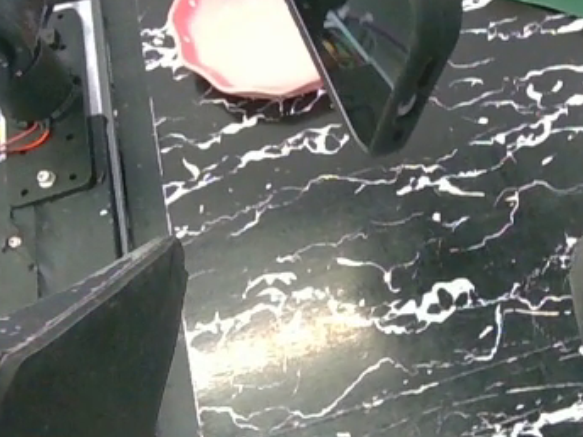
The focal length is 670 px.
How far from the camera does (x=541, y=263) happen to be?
449mm

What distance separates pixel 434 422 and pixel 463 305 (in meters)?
0.079

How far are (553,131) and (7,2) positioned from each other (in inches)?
16.06

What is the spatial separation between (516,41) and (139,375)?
19.24 inches

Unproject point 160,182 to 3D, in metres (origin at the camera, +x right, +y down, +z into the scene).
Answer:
(-0.104, -0.030, 0.552)

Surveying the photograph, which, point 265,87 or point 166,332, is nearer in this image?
point 166,332

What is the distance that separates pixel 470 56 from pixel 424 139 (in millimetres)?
89

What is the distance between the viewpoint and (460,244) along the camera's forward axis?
0.469 metres

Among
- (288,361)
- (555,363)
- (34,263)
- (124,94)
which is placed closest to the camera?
(555,363)

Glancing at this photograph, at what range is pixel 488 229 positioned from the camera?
0.468 meters

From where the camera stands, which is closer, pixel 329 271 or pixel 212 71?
pixel 329 271

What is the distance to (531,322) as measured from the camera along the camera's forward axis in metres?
0.435

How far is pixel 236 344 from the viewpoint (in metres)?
0.478

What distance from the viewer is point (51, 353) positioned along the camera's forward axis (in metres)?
0.096

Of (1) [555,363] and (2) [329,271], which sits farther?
(2) [329,271]

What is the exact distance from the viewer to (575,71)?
0.504m

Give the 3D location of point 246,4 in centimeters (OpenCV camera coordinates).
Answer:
(-4.0, -19.4, 59.7)

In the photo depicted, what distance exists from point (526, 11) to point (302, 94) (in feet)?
0.676

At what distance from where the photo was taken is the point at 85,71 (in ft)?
1.988

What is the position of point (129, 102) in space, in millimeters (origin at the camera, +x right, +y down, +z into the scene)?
(-139, -101, 593)

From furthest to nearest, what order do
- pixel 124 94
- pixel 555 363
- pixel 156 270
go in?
pixel 124 94, pixel 555 363, pixel 156 270

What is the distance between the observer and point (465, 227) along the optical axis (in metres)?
0.473

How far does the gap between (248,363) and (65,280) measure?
0.520 feet
